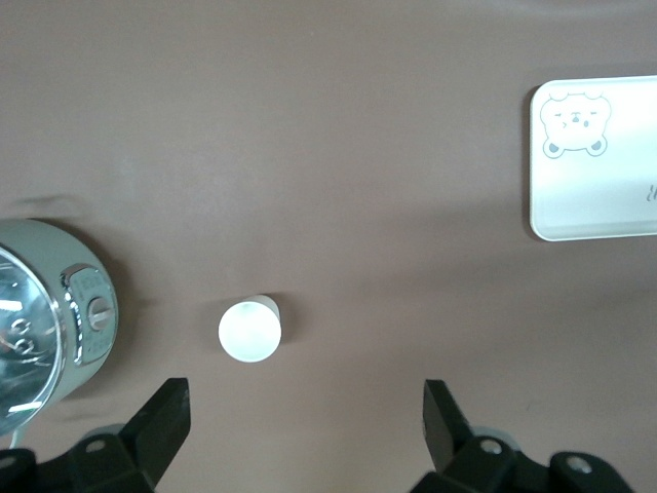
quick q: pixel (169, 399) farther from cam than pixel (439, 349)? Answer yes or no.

No.

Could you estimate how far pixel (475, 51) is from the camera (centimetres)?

Roughly 54.2 centimeters.

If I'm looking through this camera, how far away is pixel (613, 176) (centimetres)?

The camera is 56.8 centimeters from pixel (613, 176).

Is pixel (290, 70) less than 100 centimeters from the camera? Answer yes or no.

Yes.

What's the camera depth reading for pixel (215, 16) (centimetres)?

About 52.3 centimeters.

